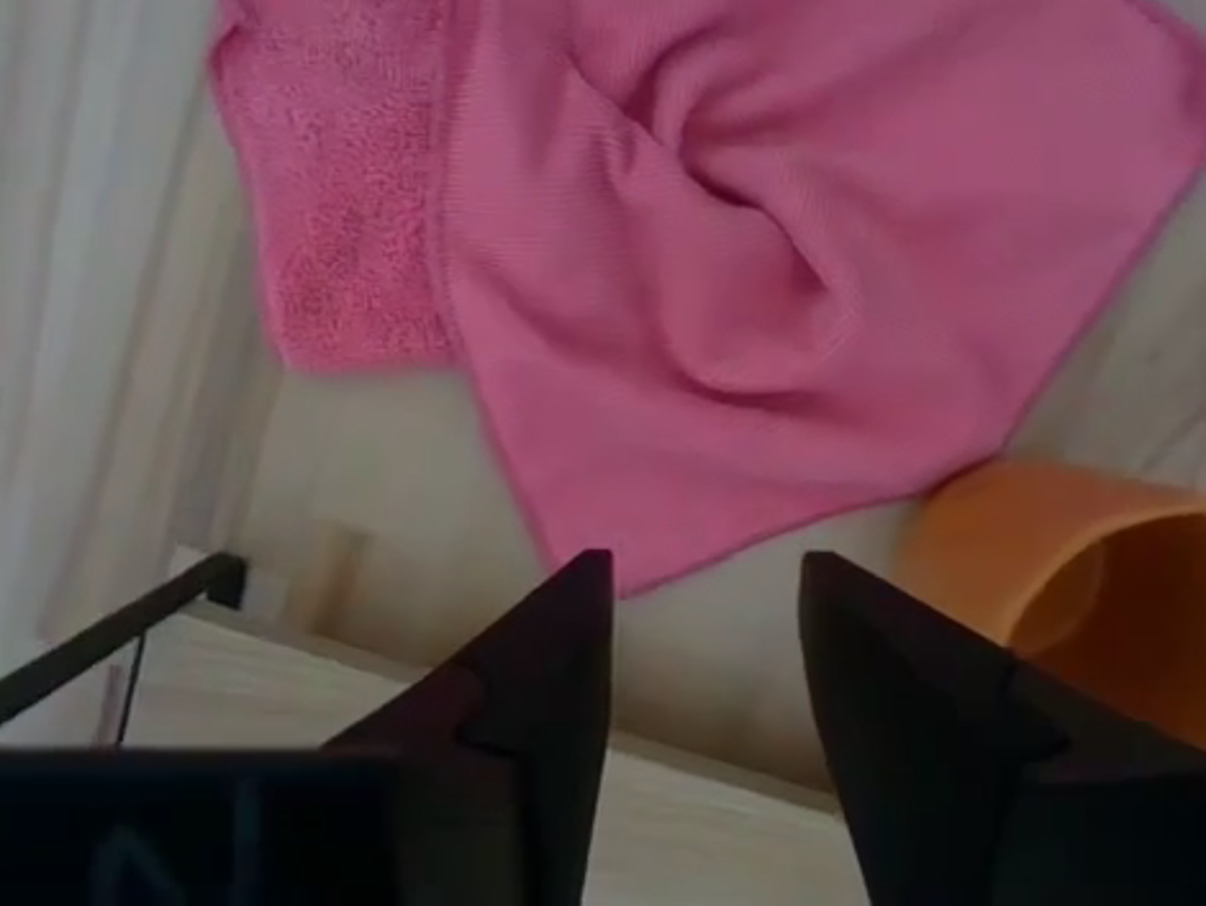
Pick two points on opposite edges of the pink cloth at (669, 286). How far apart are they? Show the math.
Real size ≈ 26.9 cm
Endpoints: (263, 286), (1112, 286)
Size in the image = 1112 - 263 = 849 px
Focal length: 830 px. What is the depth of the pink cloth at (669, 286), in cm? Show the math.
Depth = focal length · real size / size in the image = 830 · 26.9 / 849 = 26.3 cm
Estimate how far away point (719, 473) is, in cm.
26.5
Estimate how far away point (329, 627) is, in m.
0.292
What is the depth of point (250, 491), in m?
0.284
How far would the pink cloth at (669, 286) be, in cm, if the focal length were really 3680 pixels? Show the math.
Depth = focal length · real size / size in the image = 3680 · 26.9 / 849 = 116.6 cm
